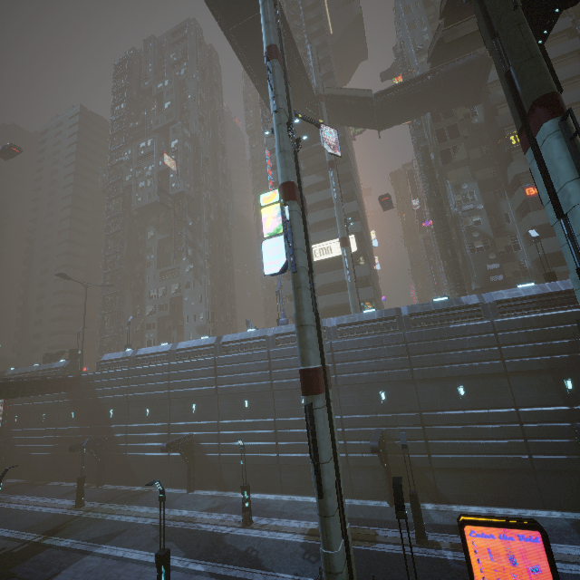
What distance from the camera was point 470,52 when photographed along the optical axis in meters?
29.6

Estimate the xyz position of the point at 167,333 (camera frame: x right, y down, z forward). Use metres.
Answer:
(-22.15, 7.93, 52.31)

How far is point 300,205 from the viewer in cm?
1477

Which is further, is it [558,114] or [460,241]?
[460,241]

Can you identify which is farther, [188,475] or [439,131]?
[439,131]

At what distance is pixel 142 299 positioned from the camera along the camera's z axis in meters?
54.3

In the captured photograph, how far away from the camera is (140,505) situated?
25.3 meters

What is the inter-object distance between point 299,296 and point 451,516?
59.4ft

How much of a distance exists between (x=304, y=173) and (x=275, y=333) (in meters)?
27.4

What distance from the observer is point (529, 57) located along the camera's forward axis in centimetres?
1140

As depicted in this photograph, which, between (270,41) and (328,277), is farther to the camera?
(328,277)

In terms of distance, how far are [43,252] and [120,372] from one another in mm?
56442

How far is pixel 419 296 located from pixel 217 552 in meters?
64.3

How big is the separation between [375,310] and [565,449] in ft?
48.5

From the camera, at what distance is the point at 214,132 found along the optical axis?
63844mm

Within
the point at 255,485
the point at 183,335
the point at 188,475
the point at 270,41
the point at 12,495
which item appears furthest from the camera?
the point at 183,335

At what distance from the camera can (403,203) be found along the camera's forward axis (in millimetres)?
75000

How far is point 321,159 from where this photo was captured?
139 feet

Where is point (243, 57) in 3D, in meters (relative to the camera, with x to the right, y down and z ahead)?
(-4.78, -23.80, 29.69)

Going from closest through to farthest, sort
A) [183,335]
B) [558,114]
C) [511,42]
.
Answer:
[558,114] → [511,42] → [183,335]

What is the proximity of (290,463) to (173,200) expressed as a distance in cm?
4685

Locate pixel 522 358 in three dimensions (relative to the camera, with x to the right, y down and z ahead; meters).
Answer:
(15.98, 4.70, 19.94)

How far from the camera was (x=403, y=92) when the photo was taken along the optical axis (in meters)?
32.6
